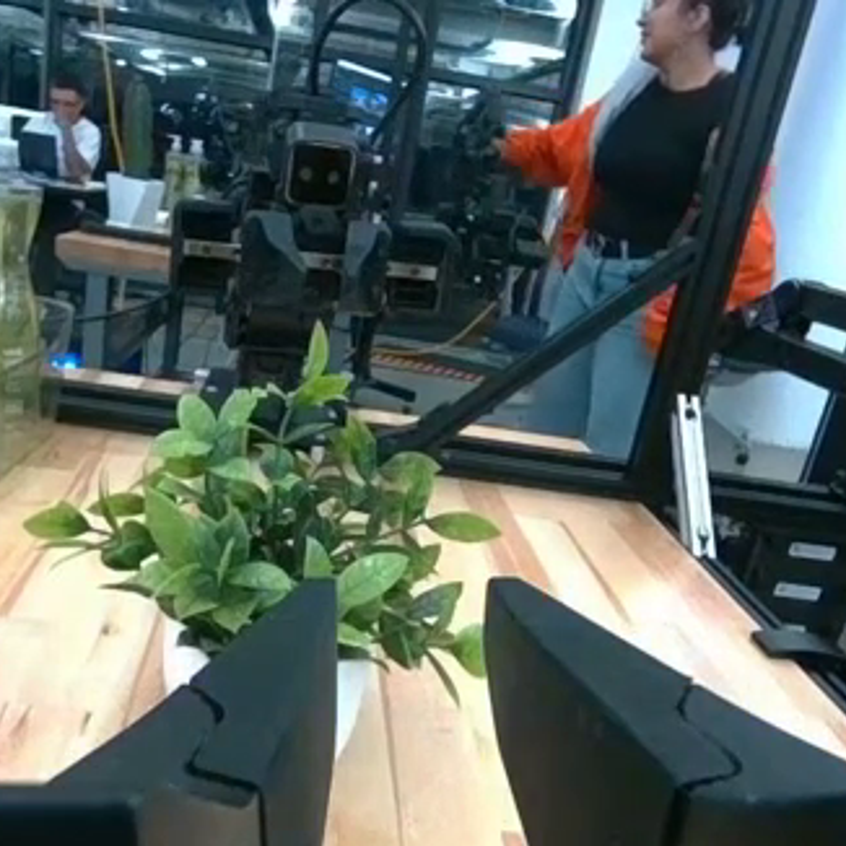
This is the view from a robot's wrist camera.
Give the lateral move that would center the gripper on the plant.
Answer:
3.6 centimetres to the left
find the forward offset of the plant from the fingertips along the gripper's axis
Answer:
17.9 centimetres
